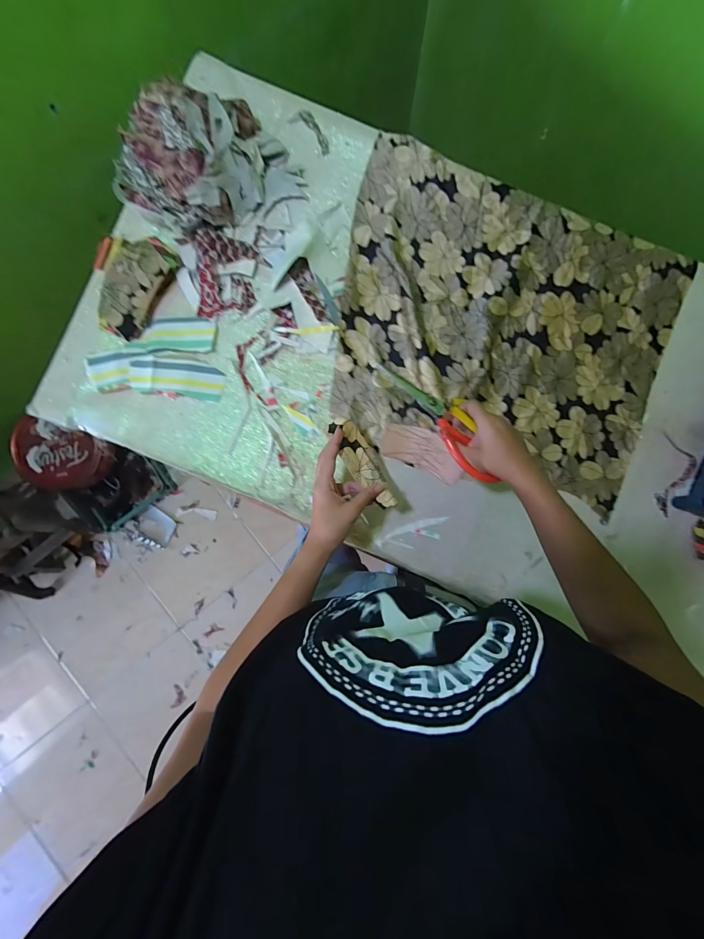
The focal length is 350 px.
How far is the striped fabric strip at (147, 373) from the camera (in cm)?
51.8
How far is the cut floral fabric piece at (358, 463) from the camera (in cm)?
45.2
